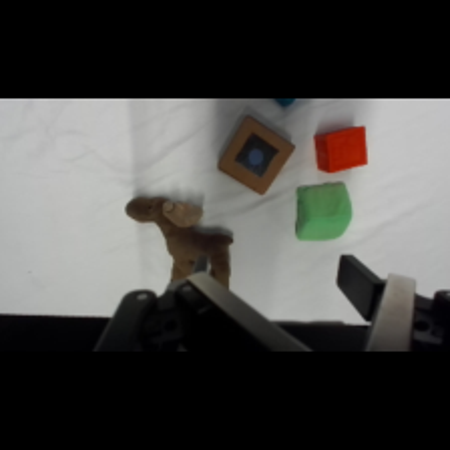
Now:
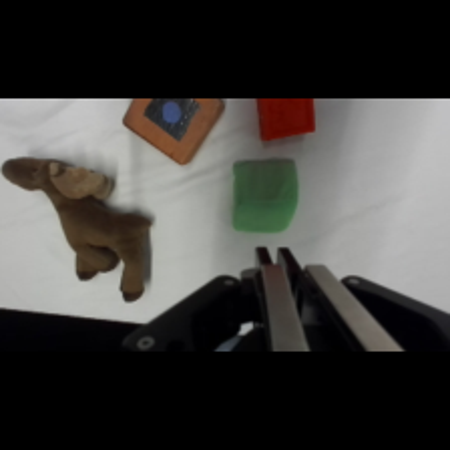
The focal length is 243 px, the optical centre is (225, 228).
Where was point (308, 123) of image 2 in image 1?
[362, 158]
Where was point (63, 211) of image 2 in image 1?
[171, 237]
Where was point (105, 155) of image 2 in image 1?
[195, 190]
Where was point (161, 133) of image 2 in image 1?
[247, 172]
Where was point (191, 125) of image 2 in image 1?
[271, 165]
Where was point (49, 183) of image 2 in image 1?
[162, 217]
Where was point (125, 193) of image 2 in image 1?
[209, 217]
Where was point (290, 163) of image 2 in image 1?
[342, 185]
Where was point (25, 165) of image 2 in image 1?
[142, 204]
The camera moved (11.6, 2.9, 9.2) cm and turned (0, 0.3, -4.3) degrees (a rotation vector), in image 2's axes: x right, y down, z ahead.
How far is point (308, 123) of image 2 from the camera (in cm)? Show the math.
In image 1: (362, 158)
Lens distortion: small
Without the rotation = (362, 158) rotated by (0, -0.3, 4.3) degrees = (365, 169)
Parallax in x = 365 − 308 = 57 px
Pixels from centre = 365 − 225 = 140 px
Depth = (focal length × move right − pixels from centre × move ahead) / parallax = (243 × 11.6 − 140 × 9.2) / 57 = (2818.8 − 1288) / 57 = 1530.8 / 57 = 26.9 cm
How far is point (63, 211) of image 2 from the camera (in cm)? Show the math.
In image 1: (171, 237)
Lens distortion: small
Without the rotation = (171, 237) rotated by (0, -0.3, 4.3) degrees = (169, 233)
Parallax in x = 169 − 63 = 106 px
Pixels from centre = 169 − 225 = -56 px
Depth = (focal length × move right − pixels from centre × move ahead) / parallax = (243 × 11.6 − (-56) × 9.2) / 106 = (2818.8 − (-515.2)) / 106 = 3334 / 106 = 31.5 cm
